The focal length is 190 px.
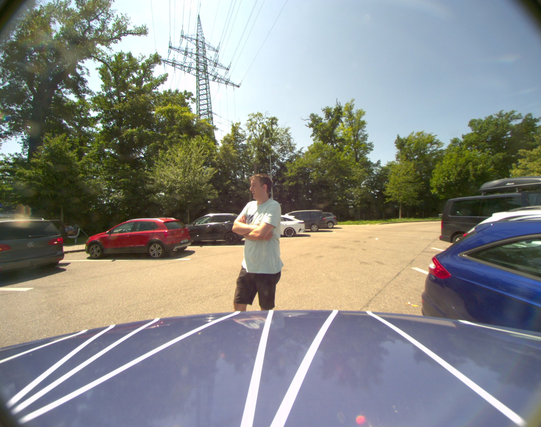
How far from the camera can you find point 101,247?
7030 millimetres

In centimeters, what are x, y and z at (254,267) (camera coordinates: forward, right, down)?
(180, -16, 49)

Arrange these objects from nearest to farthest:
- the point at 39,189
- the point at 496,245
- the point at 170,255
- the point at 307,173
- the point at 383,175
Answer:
the point at 496,245, the point at 170,255, the point at 39,189, the point at 307,173, the point at 383,175

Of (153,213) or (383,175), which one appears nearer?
(153,213)

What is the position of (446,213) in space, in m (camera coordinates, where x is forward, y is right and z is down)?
(6.86, 6.33, -0.09)

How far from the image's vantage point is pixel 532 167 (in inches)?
540

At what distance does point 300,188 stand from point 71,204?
73.8 feet

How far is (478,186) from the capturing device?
907 inches

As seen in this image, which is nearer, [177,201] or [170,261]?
[170,261]

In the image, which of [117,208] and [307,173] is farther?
[307,173]

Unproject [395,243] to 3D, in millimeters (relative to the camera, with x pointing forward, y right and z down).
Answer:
(9383, 6107, 1374)

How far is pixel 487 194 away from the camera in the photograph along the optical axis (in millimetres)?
6053

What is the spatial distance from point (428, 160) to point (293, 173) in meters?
31.2

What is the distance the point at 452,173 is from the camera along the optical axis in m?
24.2

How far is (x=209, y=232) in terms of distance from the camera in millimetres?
9586

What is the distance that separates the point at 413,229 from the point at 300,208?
13.1 metres

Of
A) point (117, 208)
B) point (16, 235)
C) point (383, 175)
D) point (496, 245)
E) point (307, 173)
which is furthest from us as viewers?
point (383, 175)

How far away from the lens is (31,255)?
17.1ft

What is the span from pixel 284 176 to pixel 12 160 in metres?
28.5

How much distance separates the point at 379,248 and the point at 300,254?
3550 millimetres

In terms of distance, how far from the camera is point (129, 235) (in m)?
7.00

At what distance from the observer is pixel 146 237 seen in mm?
6850

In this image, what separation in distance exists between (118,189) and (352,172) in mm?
31284
